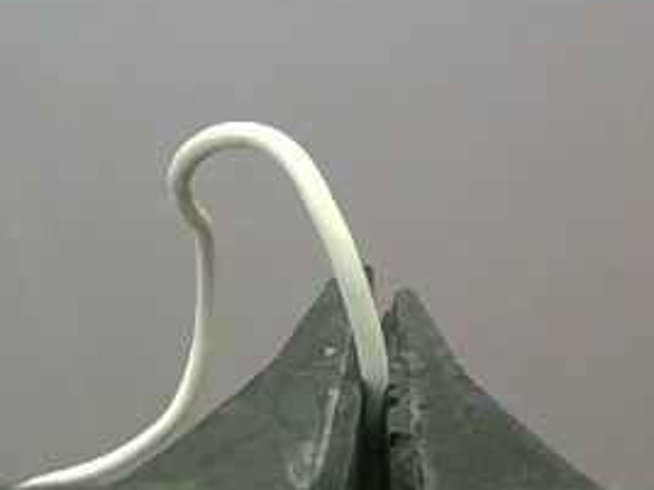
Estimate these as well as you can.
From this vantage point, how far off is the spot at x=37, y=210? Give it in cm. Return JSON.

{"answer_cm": 63.4}

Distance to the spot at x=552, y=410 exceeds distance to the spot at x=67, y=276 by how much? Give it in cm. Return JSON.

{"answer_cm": 14.7}

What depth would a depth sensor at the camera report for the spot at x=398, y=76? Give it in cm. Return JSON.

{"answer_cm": 65.7}

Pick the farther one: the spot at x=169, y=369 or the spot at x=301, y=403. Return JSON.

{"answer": "spot at x=169, y=369"}

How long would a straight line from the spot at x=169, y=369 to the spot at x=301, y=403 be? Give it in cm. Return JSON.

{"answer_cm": 61.7}

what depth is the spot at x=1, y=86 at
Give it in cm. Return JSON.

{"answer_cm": 59.5}

